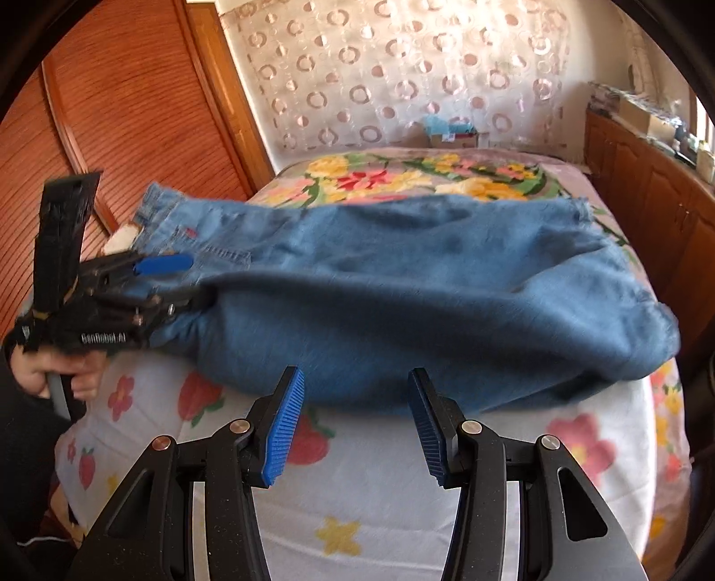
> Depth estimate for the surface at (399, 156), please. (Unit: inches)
Estimated at 44 inches.
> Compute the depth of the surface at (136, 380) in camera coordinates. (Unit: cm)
That's 22 centimetres.
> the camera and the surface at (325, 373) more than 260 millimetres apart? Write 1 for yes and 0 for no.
0
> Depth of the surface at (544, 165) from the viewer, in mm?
894 millimetres from the camera.
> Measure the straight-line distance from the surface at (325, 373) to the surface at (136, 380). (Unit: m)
Straight line: 0.23 metres.
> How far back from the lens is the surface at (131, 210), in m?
The camera is 0.68 metres from the surface at (131, 210).
